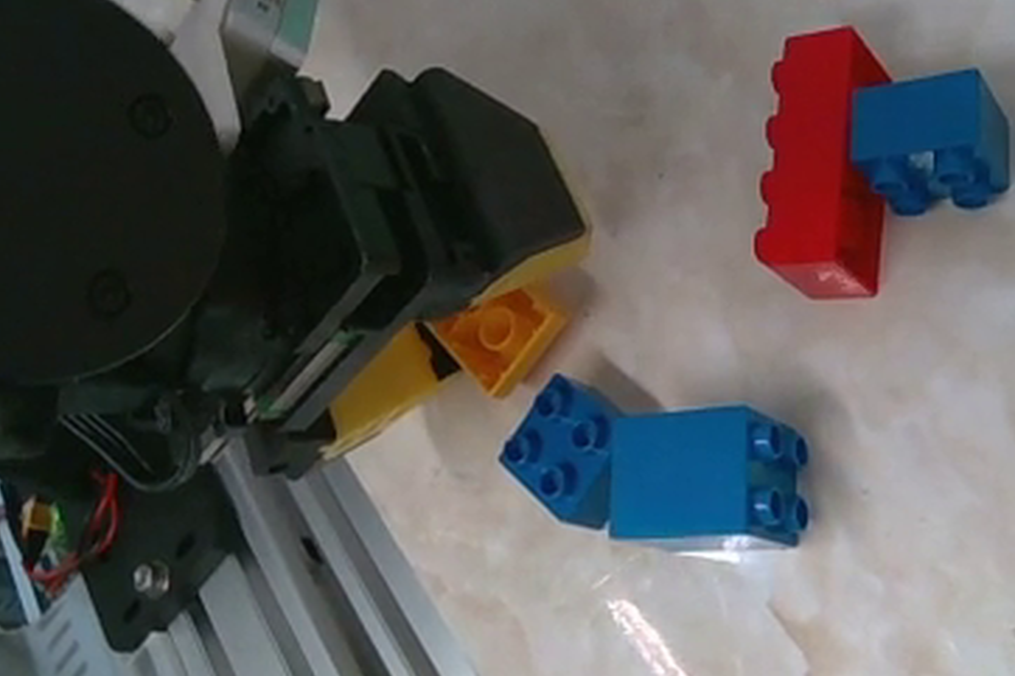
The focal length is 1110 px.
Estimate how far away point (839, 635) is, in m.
0.274
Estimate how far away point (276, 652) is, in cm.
37.6
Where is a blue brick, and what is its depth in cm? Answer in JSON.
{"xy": [932, 138], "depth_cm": 26.1}
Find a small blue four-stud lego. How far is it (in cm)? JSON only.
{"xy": [556, 453], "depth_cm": 31.1}
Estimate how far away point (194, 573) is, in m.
0.399
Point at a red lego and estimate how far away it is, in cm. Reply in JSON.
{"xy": [820, 242], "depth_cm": 26.9}
